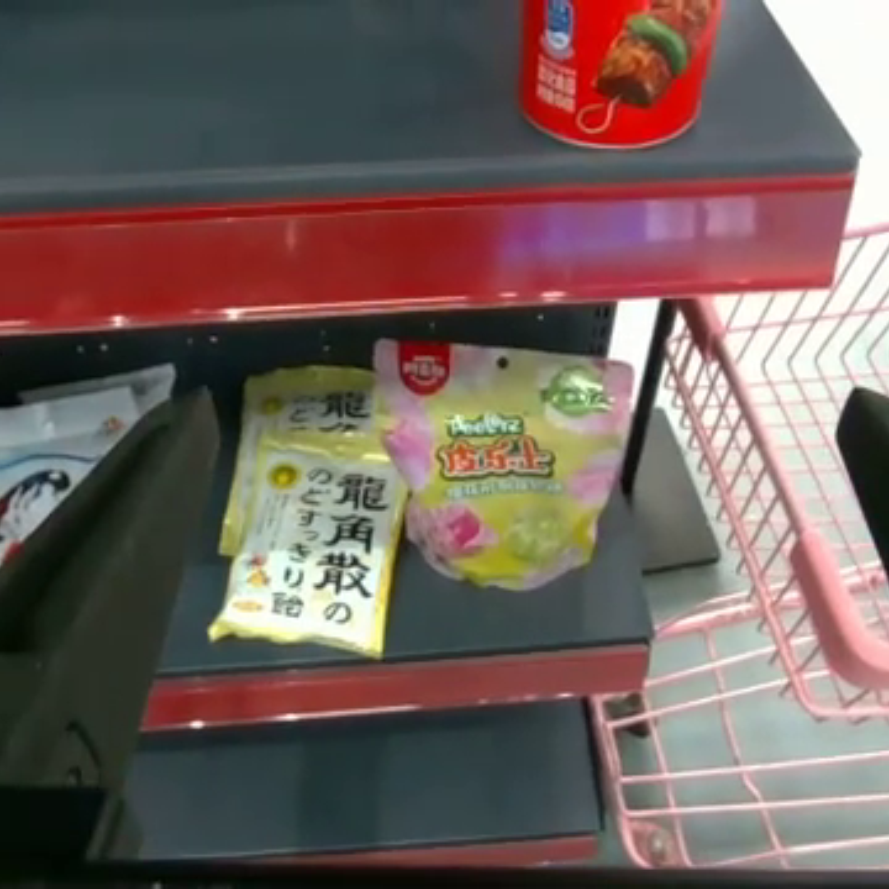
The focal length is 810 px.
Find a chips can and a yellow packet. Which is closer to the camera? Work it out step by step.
Chips can: pixel (616, 53), depth ≈ 25.1 cm
Yellow packet: pixel (319, 542), depth ≈ 63.5 cm
Depths: 25.1 < 63.5
Closer: chips can
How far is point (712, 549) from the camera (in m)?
1.186
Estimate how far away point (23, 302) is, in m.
0.279
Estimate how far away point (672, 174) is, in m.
0.273
